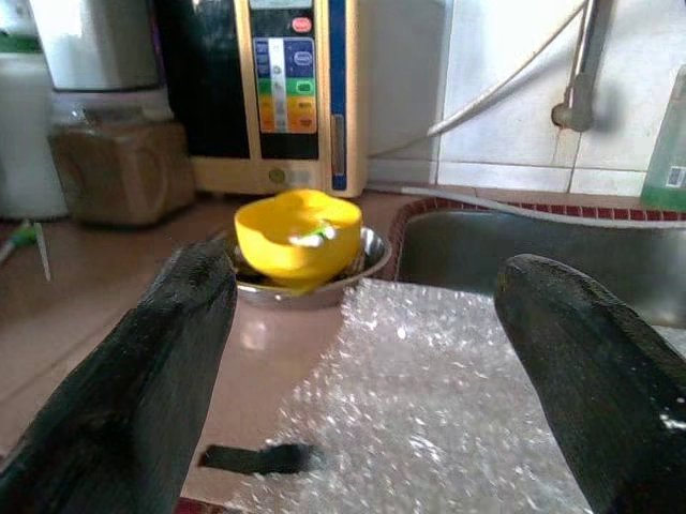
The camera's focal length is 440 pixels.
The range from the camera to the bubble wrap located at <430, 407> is 0.221 metres.
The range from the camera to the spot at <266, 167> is 0.534 metres.
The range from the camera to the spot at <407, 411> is 0.220 metres.
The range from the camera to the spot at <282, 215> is 0.421 metres.
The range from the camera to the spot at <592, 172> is 0.625 metres.
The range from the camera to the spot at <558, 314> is 0.078 metres.
